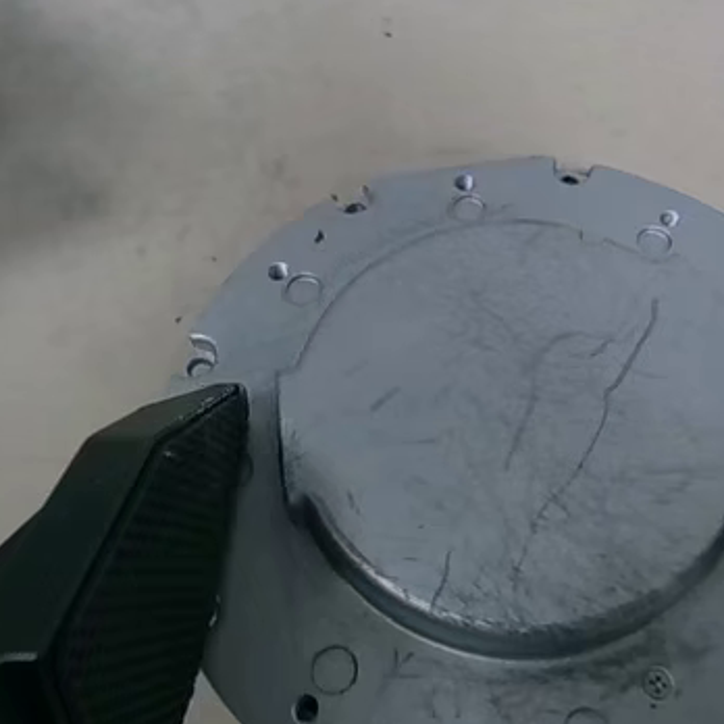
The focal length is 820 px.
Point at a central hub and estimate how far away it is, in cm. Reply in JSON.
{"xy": [527, 408], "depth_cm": 9.5}
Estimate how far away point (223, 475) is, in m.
0.091
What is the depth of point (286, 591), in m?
0.089
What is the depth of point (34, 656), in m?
0.054
